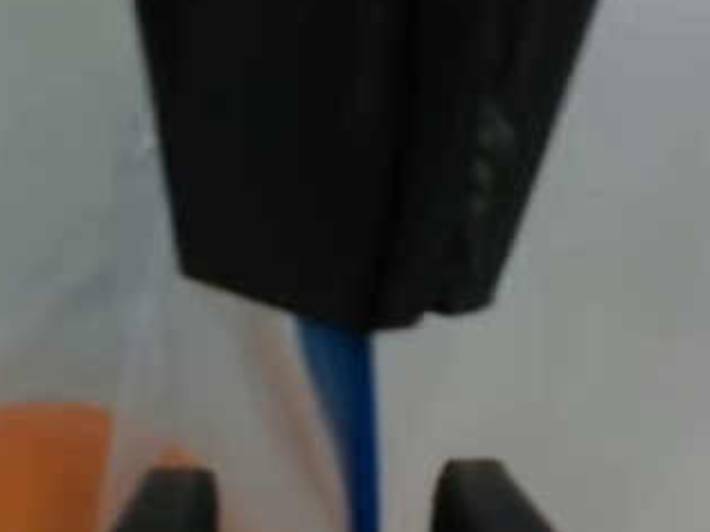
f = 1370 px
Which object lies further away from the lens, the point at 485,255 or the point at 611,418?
the point at 611,418
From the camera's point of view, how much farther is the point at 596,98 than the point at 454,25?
7.7 in
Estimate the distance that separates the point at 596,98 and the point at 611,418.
2.7 in
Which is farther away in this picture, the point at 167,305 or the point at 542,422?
the point at 167,305
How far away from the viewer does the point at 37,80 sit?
14.2 in
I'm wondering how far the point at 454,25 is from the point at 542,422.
7.3 in
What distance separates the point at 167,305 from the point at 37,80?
3.3 in
